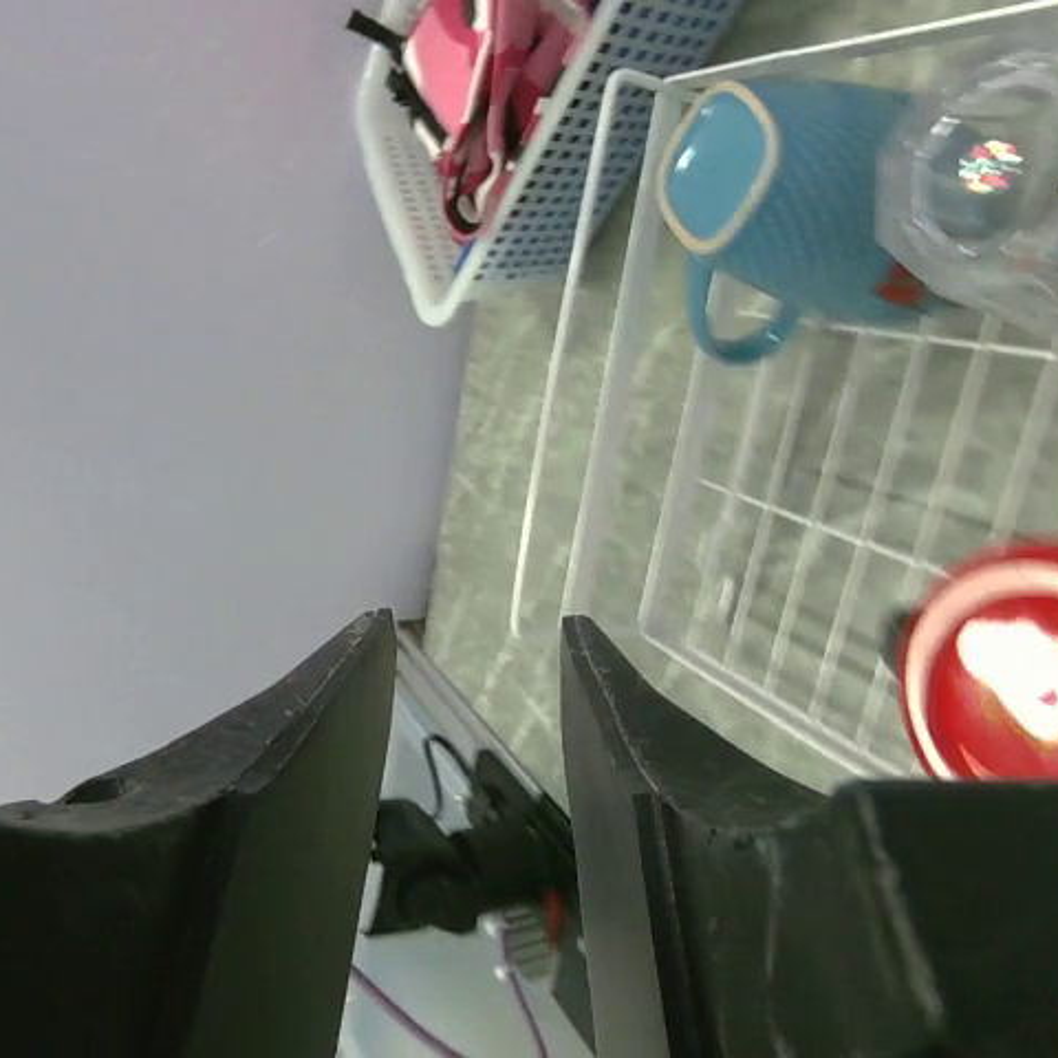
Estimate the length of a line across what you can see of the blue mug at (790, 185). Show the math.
True size: about 8.6 cm
Edges: (770, 77), (816, 315)
Size in pixels = sqrt((816 - 770)^2 + (315 - 77)^2) = 242 px
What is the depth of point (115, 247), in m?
0.638
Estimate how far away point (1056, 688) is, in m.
0.212
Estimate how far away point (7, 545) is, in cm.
67.3
